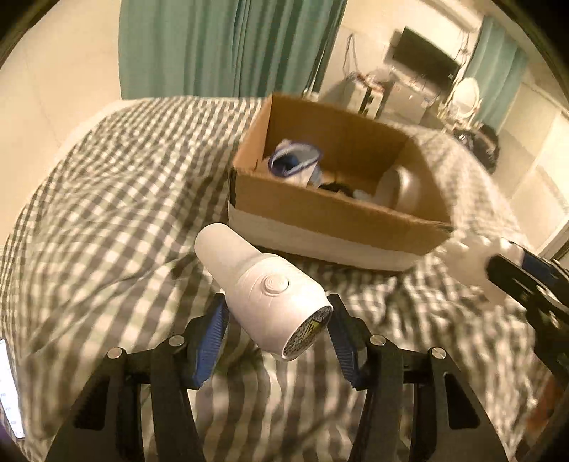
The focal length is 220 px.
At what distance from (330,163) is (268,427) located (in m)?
0.34

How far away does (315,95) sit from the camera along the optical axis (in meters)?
1.41

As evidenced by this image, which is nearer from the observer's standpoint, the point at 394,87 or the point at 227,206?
the point at 227,206

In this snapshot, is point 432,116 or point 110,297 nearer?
point 110,297

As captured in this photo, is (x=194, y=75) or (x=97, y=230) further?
(x=194, y=75)

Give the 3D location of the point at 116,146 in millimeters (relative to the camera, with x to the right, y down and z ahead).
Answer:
(-262, -158, 257)

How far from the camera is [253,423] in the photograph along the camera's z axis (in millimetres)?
95

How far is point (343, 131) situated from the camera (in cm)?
27.7

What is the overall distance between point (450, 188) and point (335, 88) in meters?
2.03

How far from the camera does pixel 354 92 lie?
54.68 inches

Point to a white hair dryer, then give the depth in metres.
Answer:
(263, 288), 0.091 metres

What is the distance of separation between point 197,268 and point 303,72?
89.97 inches

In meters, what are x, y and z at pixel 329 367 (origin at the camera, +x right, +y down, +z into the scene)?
(0.039, 0.093, 0.143)

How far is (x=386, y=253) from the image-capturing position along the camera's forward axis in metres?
0.19

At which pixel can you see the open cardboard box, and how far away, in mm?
(331, 220), 169 mm

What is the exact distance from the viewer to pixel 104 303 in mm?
97

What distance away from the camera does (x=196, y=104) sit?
0.39 meters

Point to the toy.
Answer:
[473,263]

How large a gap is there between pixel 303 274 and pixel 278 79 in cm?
232.8

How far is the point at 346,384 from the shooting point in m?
0.14
